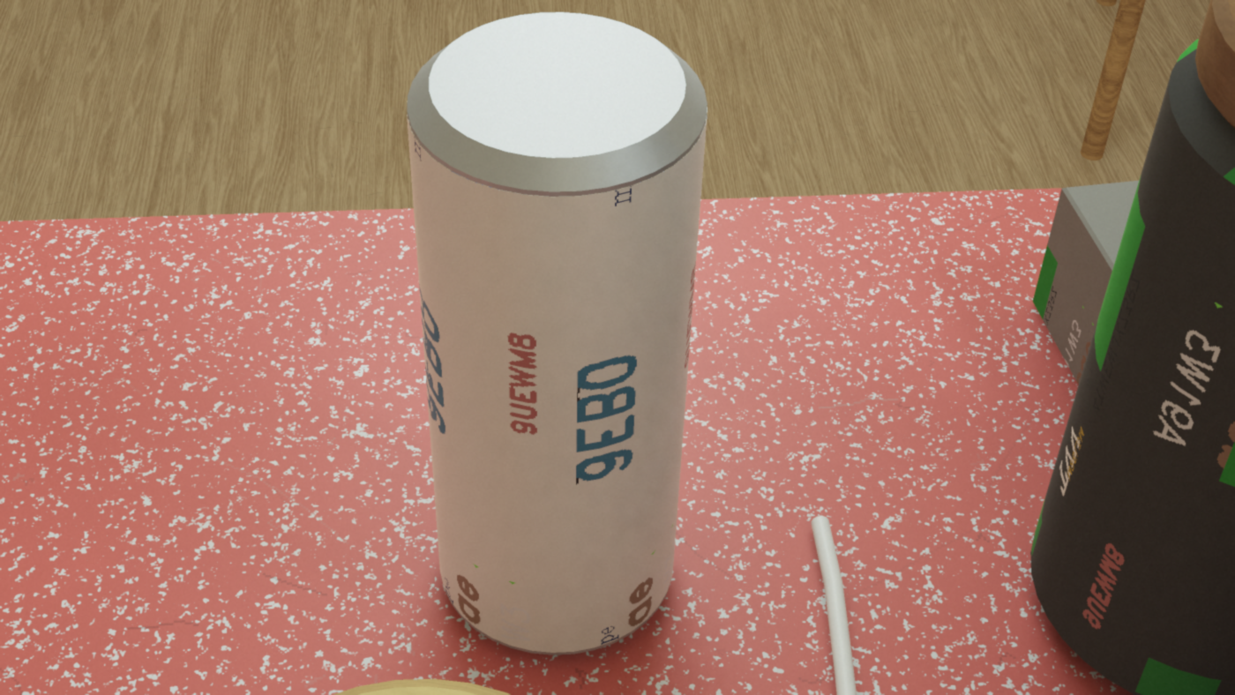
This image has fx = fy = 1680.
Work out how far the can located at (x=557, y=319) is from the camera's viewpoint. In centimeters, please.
About 29.6 centimeters.

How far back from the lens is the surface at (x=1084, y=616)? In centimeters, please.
About 35.6 centimeters.

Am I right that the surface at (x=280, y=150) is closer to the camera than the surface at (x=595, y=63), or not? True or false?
False.

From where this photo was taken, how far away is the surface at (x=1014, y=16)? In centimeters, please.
About 234.3 centimeters.

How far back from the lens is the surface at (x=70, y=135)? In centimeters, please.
About 208.2 centimeters.

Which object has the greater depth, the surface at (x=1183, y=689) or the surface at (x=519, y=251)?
The surface at (x=1183, y=689).

